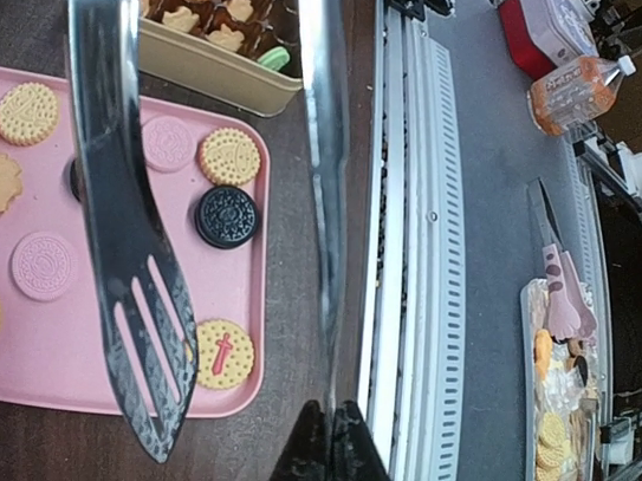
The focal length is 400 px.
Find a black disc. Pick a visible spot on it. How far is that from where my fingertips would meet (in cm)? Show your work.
Where the fingertips would meet: pixel (330, 418), depth ≈ 9.3 cm
Black disc: pixel (227, 216), depth ≈ 27.6 cm
Ahead = object depth - fingertip depth = 27.6 - 9.3 = 18.3 cm
Right of the fingertips ≈ -7.1 cm
Down from the fingertips ≈ -5.0 cm
Straight-line distance = √(ahead² + right² + down²) = √(18.3² + (-7.1)² + (-5.0)²) = 20.3 cm
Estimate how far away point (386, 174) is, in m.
0.39
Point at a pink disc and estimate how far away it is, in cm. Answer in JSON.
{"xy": [44, 264], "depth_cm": 20.8}
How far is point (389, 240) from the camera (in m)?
0.37
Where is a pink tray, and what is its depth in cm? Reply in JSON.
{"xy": [44, 362], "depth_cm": 19.2}
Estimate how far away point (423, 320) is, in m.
0.36
